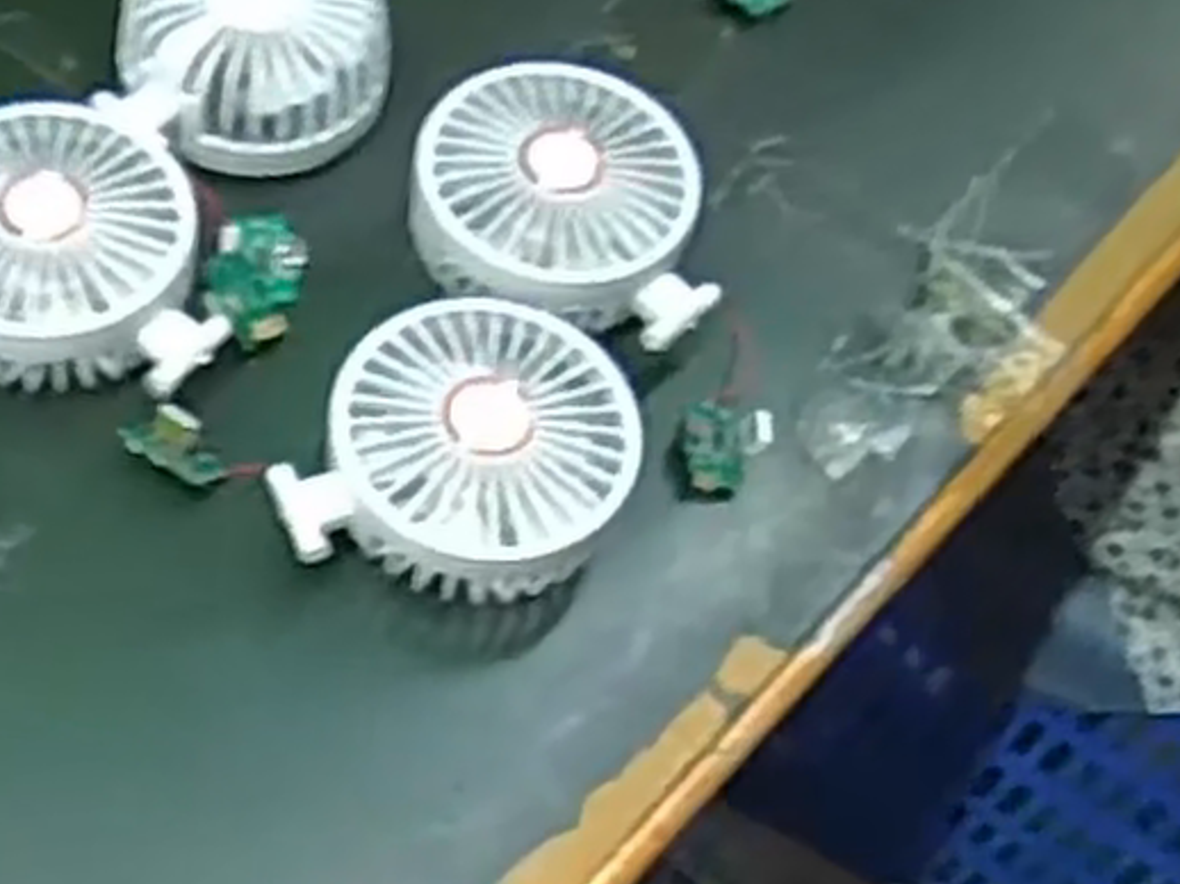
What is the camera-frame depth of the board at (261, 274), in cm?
55.7
